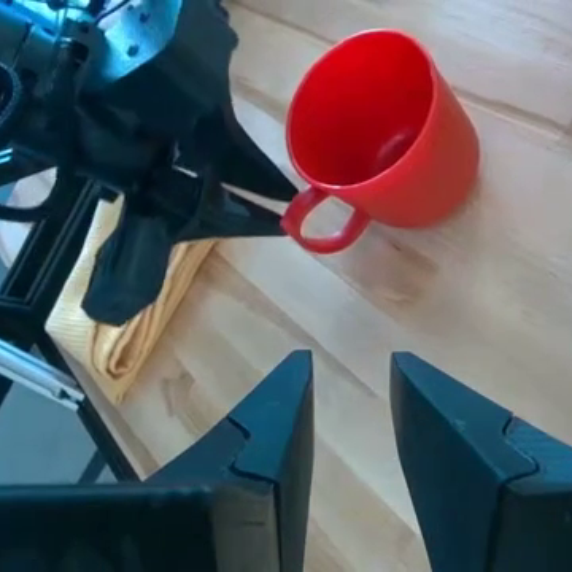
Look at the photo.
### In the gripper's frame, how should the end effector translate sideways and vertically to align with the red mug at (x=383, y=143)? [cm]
3.2 cm right, 2.5 cm up

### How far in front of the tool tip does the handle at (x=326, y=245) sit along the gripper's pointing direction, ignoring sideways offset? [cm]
22.4 cm

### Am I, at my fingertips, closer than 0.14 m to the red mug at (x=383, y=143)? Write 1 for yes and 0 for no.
0

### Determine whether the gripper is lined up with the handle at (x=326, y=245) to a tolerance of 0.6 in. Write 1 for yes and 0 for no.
0

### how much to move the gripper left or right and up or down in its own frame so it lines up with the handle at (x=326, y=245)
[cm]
0.5 cm left, 3.6 cm down

